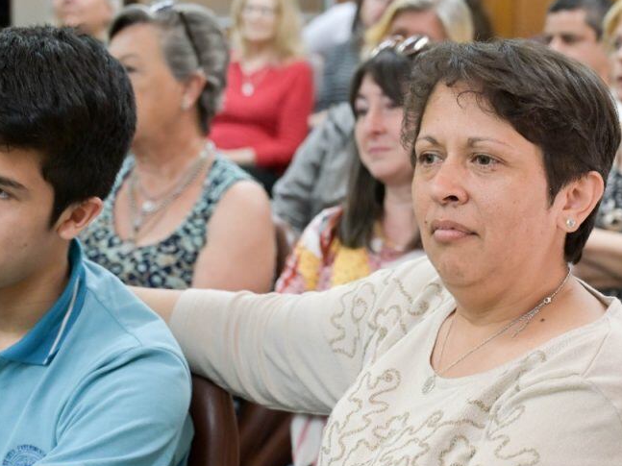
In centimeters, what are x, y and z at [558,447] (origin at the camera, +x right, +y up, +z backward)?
(24, -21, -117)

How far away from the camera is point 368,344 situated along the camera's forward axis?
1578mm

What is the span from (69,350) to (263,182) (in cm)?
342

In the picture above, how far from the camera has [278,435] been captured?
233 centimetres

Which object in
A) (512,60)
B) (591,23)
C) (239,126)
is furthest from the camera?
(239,126)

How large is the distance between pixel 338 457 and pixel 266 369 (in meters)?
0.29

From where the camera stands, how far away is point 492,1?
7834mm

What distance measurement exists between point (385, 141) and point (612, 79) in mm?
1384

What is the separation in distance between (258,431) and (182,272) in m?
0.40

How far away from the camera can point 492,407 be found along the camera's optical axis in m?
1.27

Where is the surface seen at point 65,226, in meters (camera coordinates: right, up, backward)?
(-0.31, 0.01, -1.56)

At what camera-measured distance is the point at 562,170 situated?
1314 mm

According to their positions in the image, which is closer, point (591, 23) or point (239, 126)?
point (591, 23)

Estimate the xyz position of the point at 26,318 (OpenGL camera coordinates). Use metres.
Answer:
(-0.36, -0.11, -1.55)

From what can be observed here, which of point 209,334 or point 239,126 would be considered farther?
point 239,126

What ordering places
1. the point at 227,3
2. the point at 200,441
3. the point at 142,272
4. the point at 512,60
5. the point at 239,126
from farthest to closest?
the point at 227,3
the point at 239,126
the point at 142,272
the point at 200,441
the point at 512,60

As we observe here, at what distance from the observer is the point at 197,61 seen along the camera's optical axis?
272 centimetres

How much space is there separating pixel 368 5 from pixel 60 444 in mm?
5039

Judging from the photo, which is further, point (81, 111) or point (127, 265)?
point (127, 265)

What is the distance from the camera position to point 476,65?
1.33 m

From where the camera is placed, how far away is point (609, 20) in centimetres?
334

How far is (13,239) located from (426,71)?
54 centimetres

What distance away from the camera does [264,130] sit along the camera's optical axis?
5099mm
